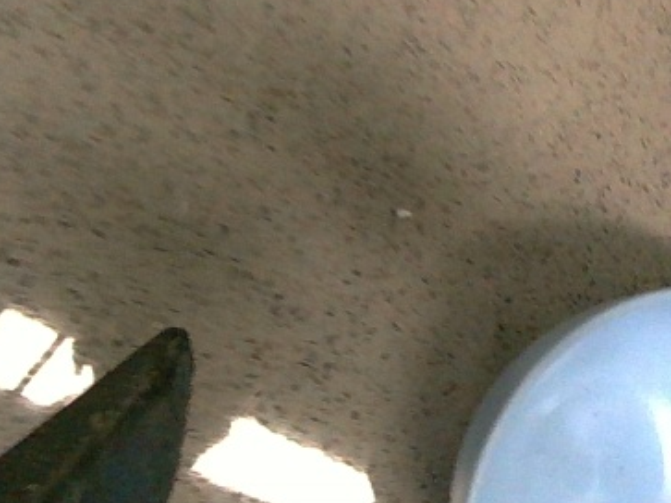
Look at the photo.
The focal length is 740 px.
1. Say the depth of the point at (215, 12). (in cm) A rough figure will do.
22cm.
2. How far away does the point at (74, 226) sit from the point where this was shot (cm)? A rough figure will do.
21cm.
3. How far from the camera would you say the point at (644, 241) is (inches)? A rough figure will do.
10in.
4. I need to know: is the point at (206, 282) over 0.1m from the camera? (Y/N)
Y.
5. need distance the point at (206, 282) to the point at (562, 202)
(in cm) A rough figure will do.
12cm.
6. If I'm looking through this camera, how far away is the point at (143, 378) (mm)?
89mm.
